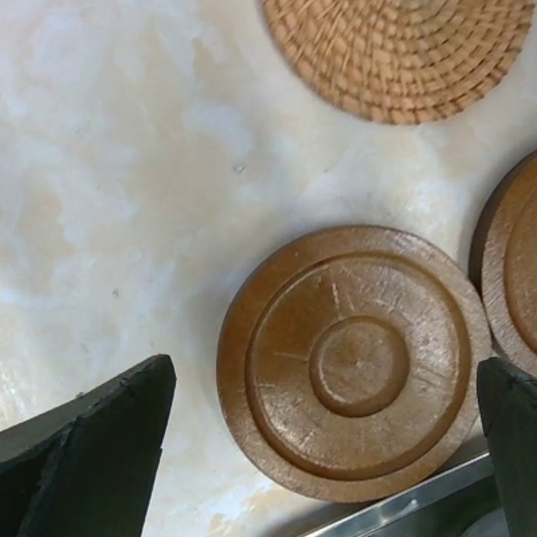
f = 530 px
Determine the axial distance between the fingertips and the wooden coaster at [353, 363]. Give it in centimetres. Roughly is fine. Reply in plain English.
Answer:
3 cm forward.
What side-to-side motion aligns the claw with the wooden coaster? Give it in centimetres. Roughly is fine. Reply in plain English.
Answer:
1 cm to the right, more or less.
